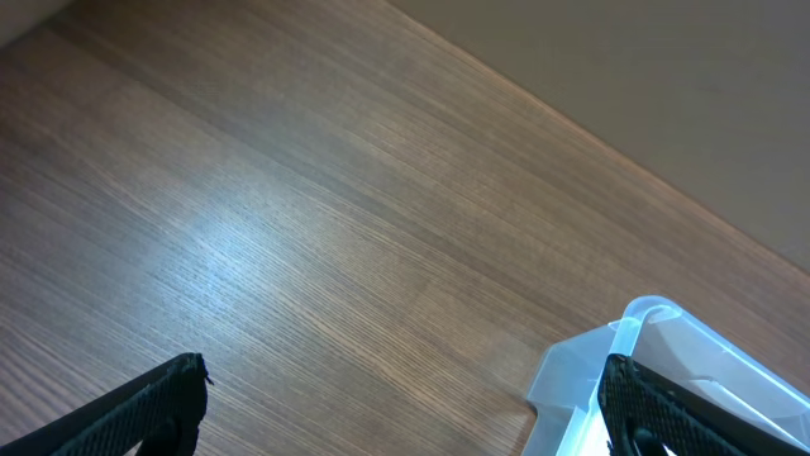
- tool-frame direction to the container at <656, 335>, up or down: Down
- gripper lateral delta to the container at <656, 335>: Right by 18.9 cm
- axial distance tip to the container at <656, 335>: 17.2 cm
